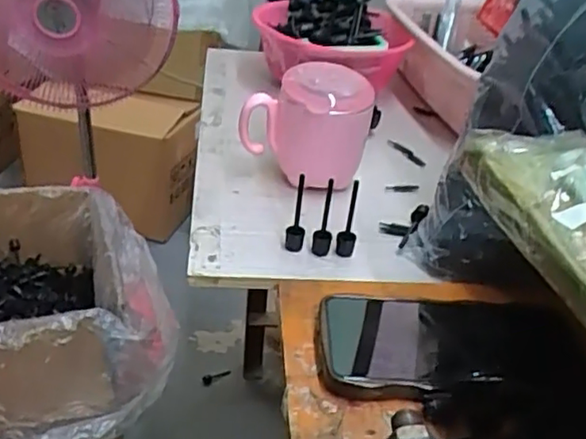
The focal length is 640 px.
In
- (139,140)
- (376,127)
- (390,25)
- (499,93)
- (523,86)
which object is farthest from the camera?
(139,140)

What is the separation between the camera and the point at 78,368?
2.625ft

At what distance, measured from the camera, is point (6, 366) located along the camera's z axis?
2.444 feet

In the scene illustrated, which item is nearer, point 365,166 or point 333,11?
point 365,166

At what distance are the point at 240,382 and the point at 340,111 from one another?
0.927 m

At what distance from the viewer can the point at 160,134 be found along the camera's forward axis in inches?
61.16

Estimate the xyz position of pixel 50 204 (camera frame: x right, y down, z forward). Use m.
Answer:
(-0.386, -0.023, 1.015)

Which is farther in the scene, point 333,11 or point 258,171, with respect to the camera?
point 333,11

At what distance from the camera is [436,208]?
0.497 meters

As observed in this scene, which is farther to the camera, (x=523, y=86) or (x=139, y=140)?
(x=139, y=140)

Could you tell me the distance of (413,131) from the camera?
0.715 m

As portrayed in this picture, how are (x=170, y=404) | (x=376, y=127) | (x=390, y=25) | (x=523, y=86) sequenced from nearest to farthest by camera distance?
(x=523, y=86) < (x=376, y=127) < (x=390, y=25) < (x=170, y=404)

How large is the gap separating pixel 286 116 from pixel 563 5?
220mm

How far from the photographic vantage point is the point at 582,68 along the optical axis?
38.6cm

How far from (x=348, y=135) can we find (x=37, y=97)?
690 mm

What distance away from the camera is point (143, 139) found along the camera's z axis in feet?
5.149

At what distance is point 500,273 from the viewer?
17.71 inches

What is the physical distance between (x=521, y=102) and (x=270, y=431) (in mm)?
925

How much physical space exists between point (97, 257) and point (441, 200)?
58.2 centimetres

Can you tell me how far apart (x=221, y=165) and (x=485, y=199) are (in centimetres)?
31.6

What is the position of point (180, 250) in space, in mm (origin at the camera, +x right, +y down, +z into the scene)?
(-285, 79, 1614)

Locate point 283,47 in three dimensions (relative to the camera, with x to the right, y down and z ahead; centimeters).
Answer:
(-1.0, -18.9, 69.9)

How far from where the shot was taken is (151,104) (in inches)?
62.06
